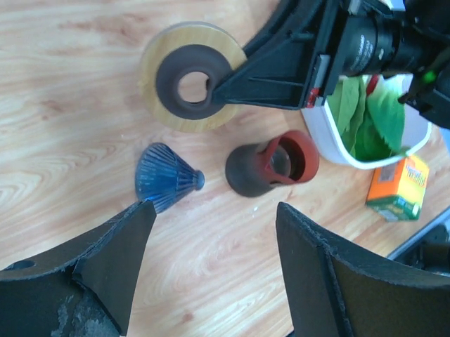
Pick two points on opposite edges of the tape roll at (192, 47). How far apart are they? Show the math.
Physical size ≈ 9.3 cm
Opposite edges: (183, 131), (199, 22)
Apparent size = √((199 − 183)² + (131 − 22)²) = 110 px
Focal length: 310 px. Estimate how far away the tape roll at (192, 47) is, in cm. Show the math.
Distance = focal length × physical size / apparent size = 310 × 9.3 / 110 = 26.2 cm
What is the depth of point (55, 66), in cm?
42.0
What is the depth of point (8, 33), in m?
0.402
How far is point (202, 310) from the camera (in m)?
0.450
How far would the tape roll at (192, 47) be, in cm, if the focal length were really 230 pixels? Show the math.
Distance = focal length × physical size / apparent size = 230 × 9.3 / 110 = 19.4 cm
